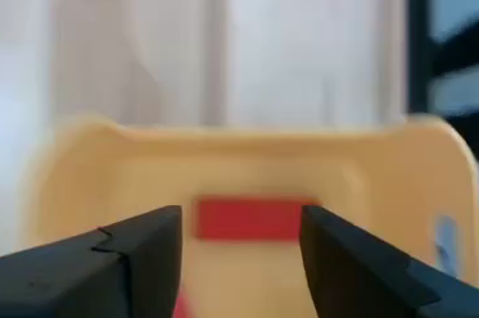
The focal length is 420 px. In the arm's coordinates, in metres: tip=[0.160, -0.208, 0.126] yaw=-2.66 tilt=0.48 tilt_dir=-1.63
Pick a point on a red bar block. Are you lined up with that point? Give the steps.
Red bar block: pixel (234, 218)
Spot straight below the gripper: (159, 198)
Offset right in the image ~ 0.045 m
Offset up in the image ~ -0.012 m
Image right, in the arm's axes = (cos(yaw), sin(yaw)) = (cos(-2.66), sin(-2.66)) = (-0.886, -0.463)
Image up, in the arm's axes = (-sin(yaw), cos(yaw)) = (0.463, -0.886)
Move = offset right * image right + offset up * image up = 0.045 * (-0.886, -0.463) + (-0.012) * (0.463, -0.886) = (-0.045, -0.010) m
New position = tip + move = (0.160, -0.208) + (-0.045, -0.010) = (0.115, -0.218) m
Length of the move = sqrt((-0.045)**2 + (-0.010)**2) = 0.046 m
Lined up (within 0.02 m)? 0.046 >= 0.02, so no
